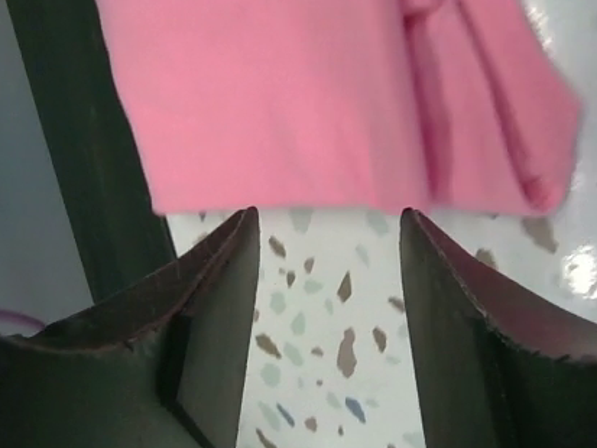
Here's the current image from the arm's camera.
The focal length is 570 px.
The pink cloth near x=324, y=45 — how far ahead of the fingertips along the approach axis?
about 10.7 cm
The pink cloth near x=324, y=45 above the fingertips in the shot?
yes
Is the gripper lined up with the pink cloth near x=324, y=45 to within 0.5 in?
no
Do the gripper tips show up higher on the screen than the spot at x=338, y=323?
yes
